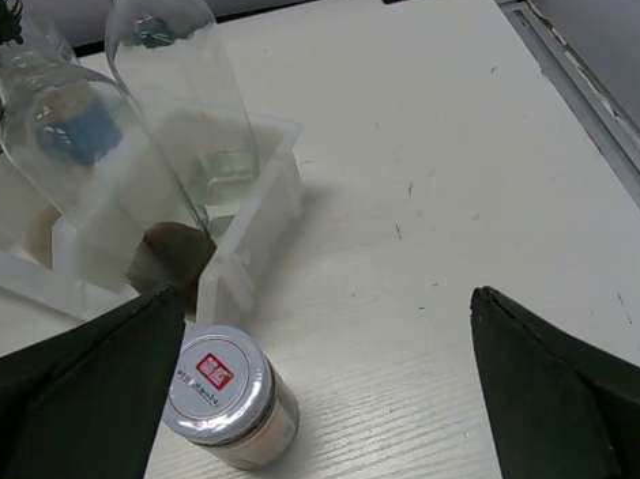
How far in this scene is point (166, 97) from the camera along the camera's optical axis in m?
0.31

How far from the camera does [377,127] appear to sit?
491 mm

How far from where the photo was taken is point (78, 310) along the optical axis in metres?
0.39

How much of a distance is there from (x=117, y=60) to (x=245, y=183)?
0.15m

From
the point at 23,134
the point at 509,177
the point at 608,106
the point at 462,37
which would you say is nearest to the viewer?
the point at 23,134

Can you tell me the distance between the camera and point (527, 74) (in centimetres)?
50.1

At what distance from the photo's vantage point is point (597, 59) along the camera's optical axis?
52.8 centimetres

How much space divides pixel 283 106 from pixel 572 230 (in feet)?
0.94

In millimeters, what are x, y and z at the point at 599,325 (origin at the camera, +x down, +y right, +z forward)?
(61, 196, 361)

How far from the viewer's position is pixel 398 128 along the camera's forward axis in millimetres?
486

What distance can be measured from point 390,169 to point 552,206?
0.14m

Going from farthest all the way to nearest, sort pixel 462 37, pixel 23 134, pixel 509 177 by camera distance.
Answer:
pixel 462 37, pixel 509 177, pixel 23 134

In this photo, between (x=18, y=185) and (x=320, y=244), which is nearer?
(x=18, y=185)

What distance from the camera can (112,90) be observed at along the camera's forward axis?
0.902ft

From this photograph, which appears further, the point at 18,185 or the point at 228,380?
the point at 18,185

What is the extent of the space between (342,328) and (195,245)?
0.397ft

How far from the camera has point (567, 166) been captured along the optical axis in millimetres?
437

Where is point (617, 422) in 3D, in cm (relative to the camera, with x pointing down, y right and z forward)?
(2.4, 3.9, 6.7)

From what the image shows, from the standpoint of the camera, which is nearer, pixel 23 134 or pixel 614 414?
pixel 614 414

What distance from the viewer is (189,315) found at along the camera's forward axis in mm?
396

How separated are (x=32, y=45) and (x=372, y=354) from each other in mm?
270

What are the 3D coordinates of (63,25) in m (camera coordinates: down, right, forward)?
(-0.246, -0.294, 0.623)

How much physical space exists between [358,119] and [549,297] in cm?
23.6
